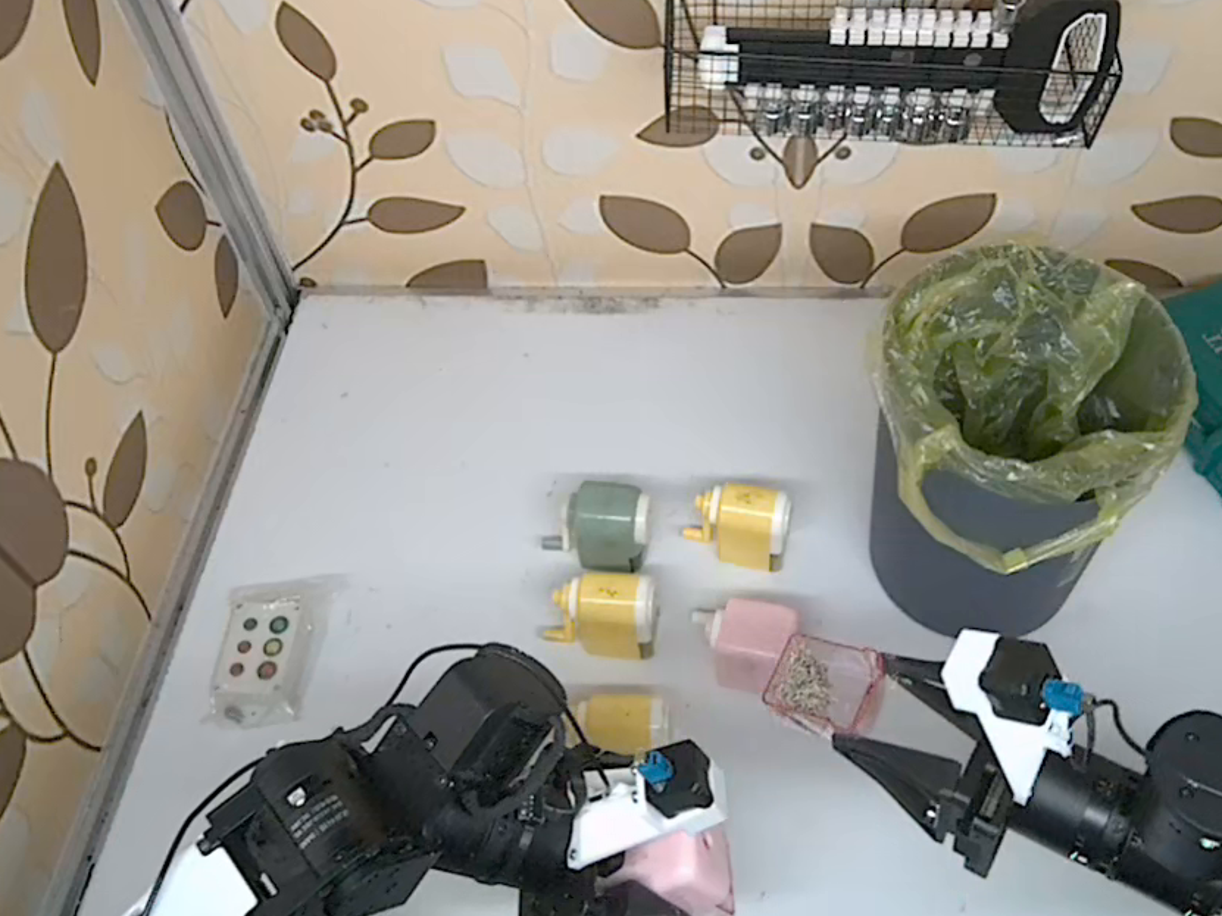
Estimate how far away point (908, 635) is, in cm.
96.5
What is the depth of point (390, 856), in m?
0.51
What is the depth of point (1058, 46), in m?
0.84
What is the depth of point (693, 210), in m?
1.18
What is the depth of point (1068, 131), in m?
0.91
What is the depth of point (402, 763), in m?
0.55
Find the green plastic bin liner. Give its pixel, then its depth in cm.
(1065, 372), 82.4 cm
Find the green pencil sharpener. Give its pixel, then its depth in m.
(608, 522), 0.963 m
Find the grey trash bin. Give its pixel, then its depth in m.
(937, 590), 0.987 m
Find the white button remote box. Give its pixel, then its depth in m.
(263, 637), 0.929 m
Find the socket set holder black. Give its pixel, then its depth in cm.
(872, 75), 85.7 cm
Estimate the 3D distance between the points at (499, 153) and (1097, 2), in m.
0.60
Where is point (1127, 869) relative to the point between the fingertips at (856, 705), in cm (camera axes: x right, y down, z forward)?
12.6, 5.9, -8.6
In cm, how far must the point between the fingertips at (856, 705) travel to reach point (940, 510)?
20.7
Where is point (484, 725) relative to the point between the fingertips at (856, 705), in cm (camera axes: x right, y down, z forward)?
-19.6, -1.6, -9.2
